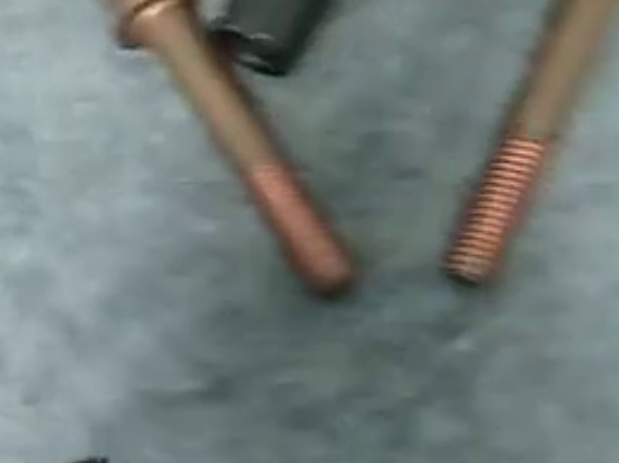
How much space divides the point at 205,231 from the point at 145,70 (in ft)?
0.123

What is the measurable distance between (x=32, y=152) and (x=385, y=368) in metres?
0.085

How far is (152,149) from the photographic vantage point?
0.718 ft

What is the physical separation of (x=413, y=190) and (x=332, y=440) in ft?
0.165

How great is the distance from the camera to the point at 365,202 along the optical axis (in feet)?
0.696

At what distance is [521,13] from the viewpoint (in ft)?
0.723

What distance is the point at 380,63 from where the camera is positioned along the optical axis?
220 mm

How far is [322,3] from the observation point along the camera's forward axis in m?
0.214

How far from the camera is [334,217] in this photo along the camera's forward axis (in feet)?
0.695

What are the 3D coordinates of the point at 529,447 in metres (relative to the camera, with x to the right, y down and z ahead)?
(0.039, 0.039, 0.197)

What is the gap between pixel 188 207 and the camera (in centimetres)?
21.5

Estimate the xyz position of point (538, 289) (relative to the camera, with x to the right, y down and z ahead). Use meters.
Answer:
(0.041, 0.011, 0.205)

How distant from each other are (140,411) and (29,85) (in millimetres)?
74

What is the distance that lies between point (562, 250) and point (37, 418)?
104mm

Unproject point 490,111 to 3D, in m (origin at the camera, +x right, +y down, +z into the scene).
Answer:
(0.034, -0.023, 0.215)

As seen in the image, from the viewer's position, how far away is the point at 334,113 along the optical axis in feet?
0.715

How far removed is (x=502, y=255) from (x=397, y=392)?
3.2 centimetres

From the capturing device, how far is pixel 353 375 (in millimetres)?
203
